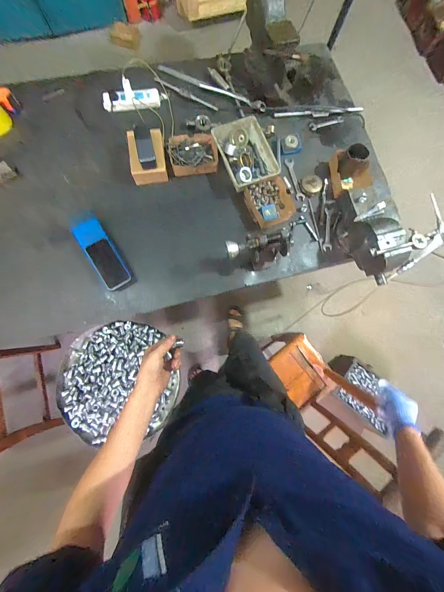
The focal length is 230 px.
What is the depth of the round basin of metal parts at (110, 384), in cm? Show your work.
Edge pixels: (100, 325), (99, 447)
True size across the line of sight ≈ 39.2 cm
Size in the image = sqrt((100 - 99)^2 + (447 - 325)^2) = 122 px
Depth = focal length * true size / size in the image = 230 * 39.2 / 122 = 73.9 cm
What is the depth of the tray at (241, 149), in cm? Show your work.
Edge pixels: (232, 121), (259, 182)
True size across the line of sight ≈ 24.5 cm
Size in the image = sqrt((259 - 232)^2 + (182 - 121)^2) = 67 px
Depth = focal length * true size / size in the image = 230 * 24.5 / 67 = 84.1 cm
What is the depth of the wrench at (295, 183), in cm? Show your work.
Edge pixels: (288, 159), (302, 201)
True size across the line of sight ≈ 17.1 cm
Size in the image = sqrt((302 - 288)^2 + (201 - 159)^2) = 44 px
Depth = focal length * true size / size in the image = 230 * 17.1 / 44 = 89.4 cm
